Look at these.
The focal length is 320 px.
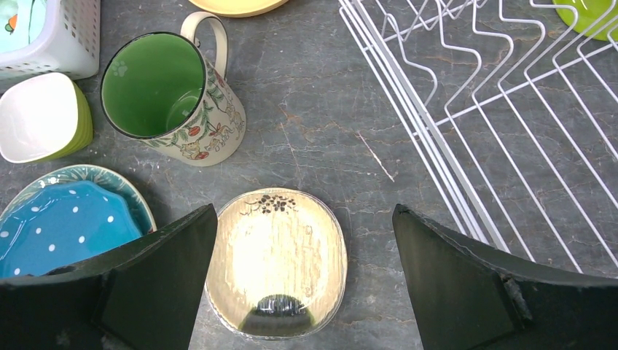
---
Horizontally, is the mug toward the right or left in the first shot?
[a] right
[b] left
[b]
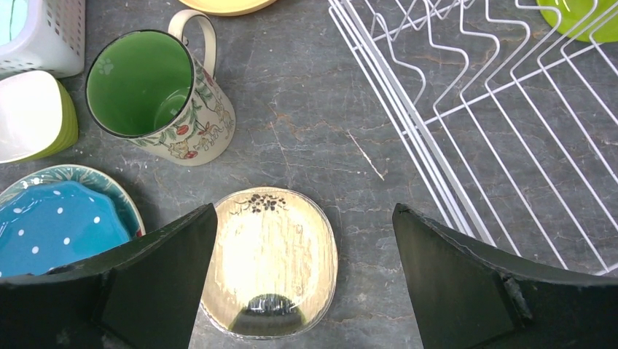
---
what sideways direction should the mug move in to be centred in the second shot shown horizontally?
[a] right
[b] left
[a]
